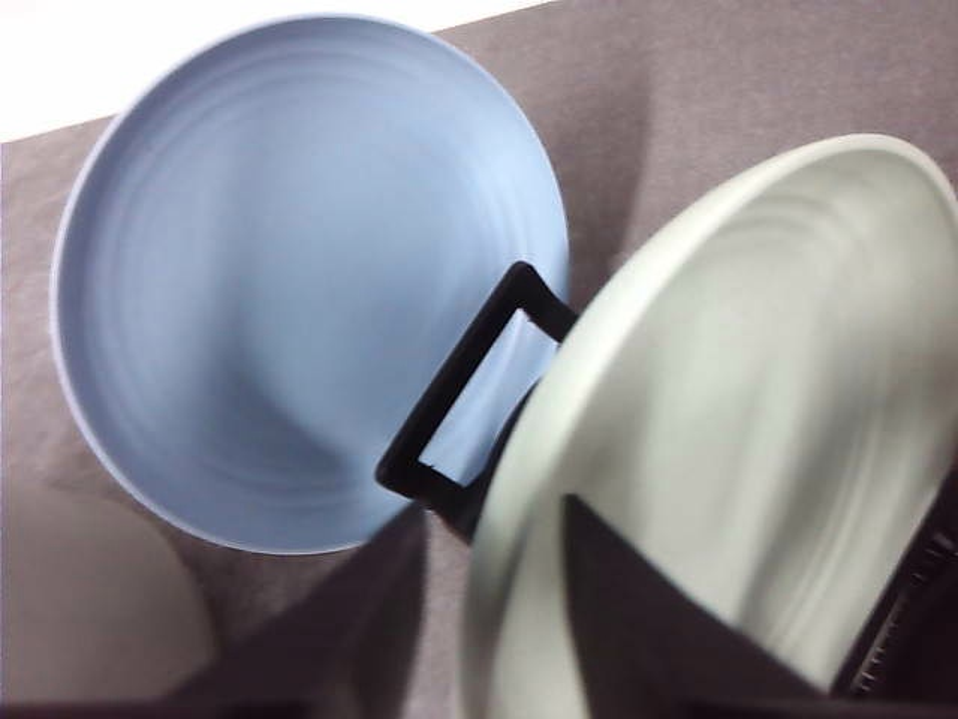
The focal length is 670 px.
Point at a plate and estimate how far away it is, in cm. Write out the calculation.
Pixel: (291, 228)
Edge pixels: (126, 486), (457, 51)
Size in pixels = sqrt((457 - 126)^2 + (486 - 51)^2) = 547 px
Real size: about 18.8 cm
Distance = focal length * real size / size in pixels = 670 * 18.8 / 547 = 23.0 cm
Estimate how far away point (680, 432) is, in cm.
16.4
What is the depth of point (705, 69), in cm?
36.6
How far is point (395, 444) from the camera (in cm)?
26.0
